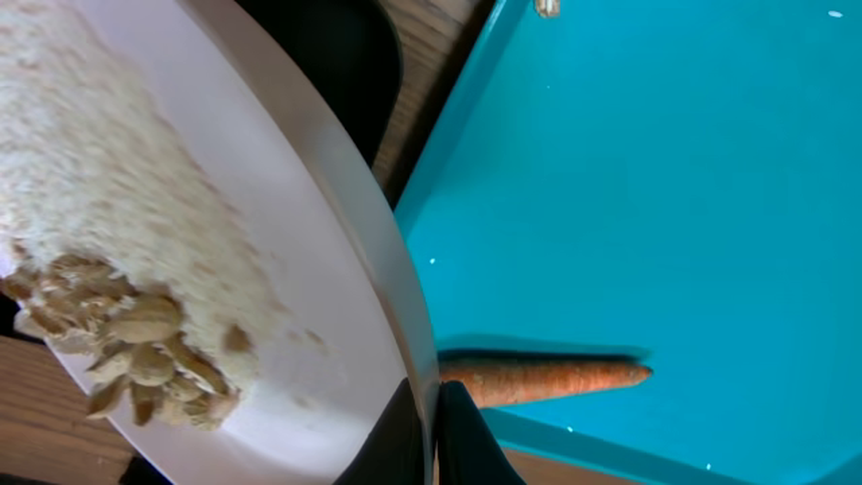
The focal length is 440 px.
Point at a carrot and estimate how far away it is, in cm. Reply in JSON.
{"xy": [504, 383], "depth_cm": 24.4}
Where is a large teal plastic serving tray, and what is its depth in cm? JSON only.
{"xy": [629, 209], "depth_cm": 21.1}
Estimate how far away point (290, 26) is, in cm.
16.2
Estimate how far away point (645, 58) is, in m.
0.175
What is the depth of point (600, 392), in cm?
28.0
